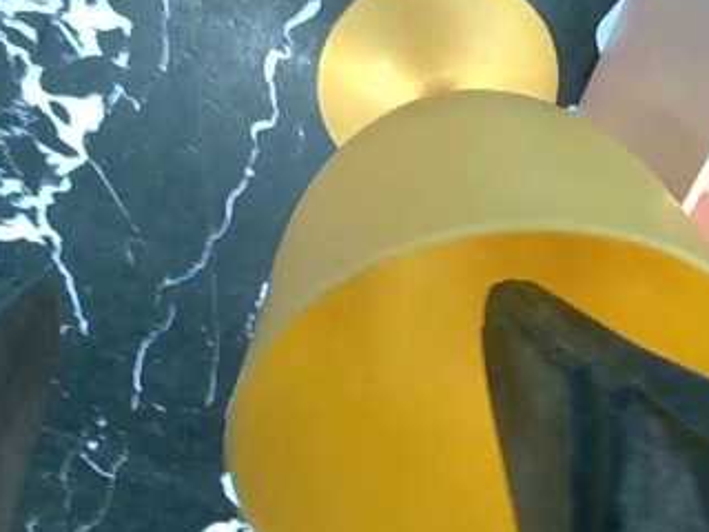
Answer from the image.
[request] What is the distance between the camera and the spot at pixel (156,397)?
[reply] 34.0 cm.
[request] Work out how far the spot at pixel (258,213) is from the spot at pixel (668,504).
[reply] 22.2 cm.
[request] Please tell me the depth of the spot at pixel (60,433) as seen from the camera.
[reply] 35.1 cm.
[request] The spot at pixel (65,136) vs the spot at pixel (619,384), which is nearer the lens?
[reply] The spot at pixel (619,384).
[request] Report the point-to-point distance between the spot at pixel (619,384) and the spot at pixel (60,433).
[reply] 29.7 cm.
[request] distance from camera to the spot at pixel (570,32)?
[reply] 26.2 cm.
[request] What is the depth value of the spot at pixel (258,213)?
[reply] 29.6 cm.
